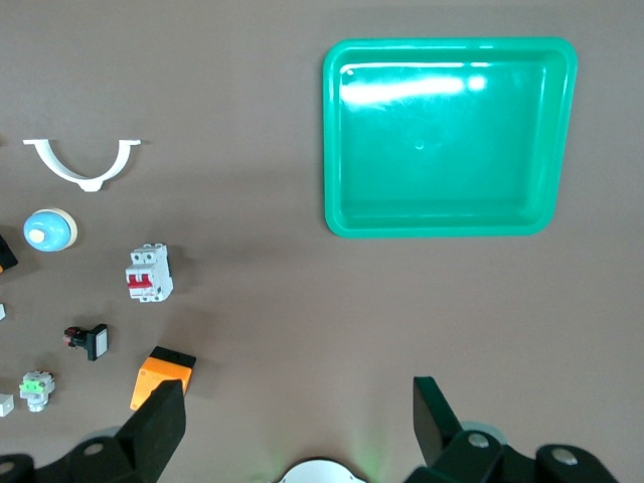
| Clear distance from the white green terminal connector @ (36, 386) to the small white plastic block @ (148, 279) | 248 mm |
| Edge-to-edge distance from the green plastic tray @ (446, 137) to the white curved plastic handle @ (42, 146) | 254 mm |
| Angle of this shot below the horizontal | 73 degrees |
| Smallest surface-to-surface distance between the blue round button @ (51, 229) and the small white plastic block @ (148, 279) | 97 mm |
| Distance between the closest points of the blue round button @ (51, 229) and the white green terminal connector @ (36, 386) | 228 mm |
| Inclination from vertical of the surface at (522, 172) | 88 degrees |
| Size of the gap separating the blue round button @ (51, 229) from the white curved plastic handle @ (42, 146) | 47 mm |
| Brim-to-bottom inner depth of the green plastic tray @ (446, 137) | 25 mm |
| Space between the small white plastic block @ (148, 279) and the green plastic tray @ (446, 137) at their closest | 240 mm |
